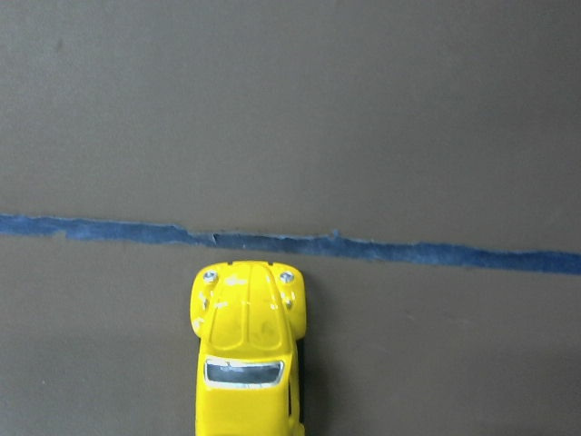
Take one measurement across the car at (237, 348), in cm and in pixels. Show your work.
True span ≈ 3.9 cm
Edges: (199, 348), (297, 348)
Span in the image = 297 - 199 = 98 px
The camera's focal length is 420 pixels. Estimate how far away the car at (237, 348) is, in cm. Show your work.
Depth = focal length * true span / span in the image = 420 * 3.9 / 98 = 16.7 cm
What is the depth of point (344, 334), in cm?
19.0
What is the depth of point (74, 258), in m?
0.191
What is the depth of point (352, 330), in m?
0.190
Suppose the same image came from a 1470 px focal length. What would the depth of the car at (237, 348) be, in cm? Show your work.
Depth = focal length * true span / span in the image = 1470 * 3.9 / 98 = 58.5 cm
